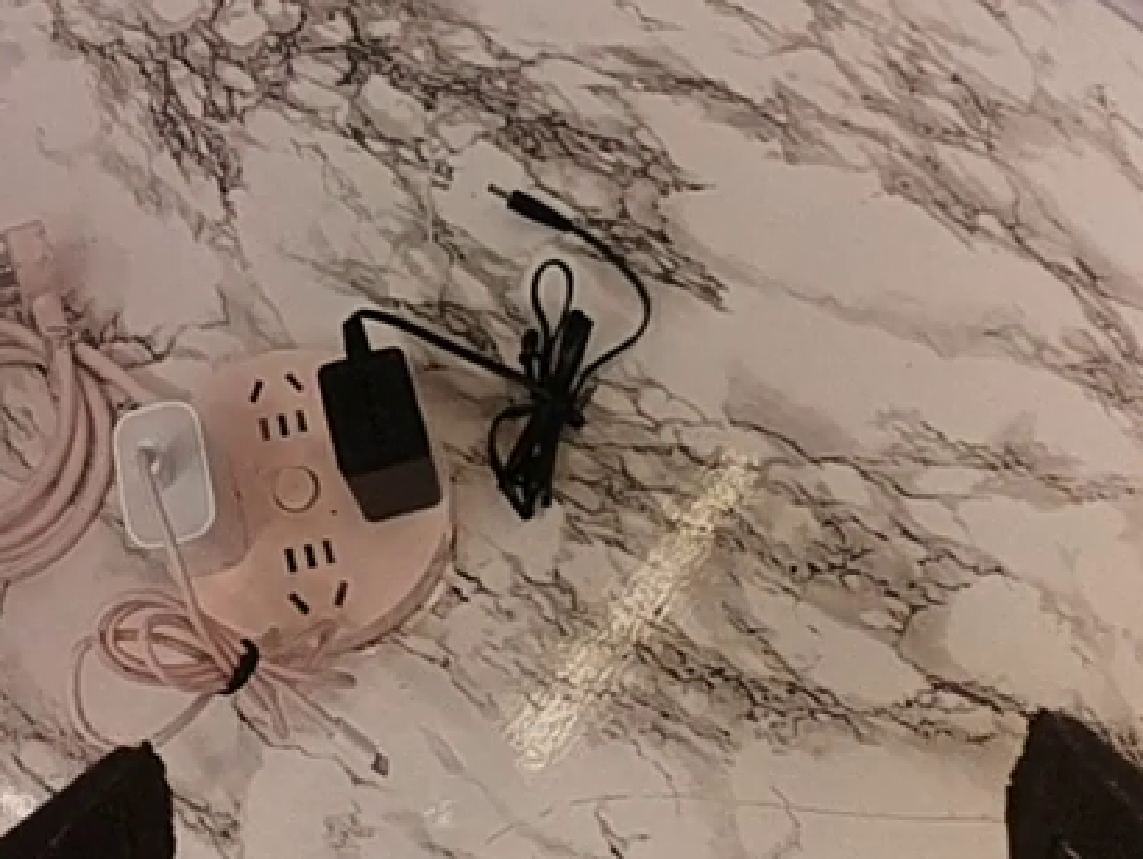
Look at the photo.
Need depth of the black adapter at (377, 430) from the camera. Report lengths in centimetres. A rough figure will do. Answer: 26
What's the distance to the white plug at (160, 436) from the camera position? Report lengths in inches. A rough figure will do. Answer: 10
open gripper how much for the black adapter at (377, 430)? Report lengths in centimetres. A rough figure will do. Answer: 3
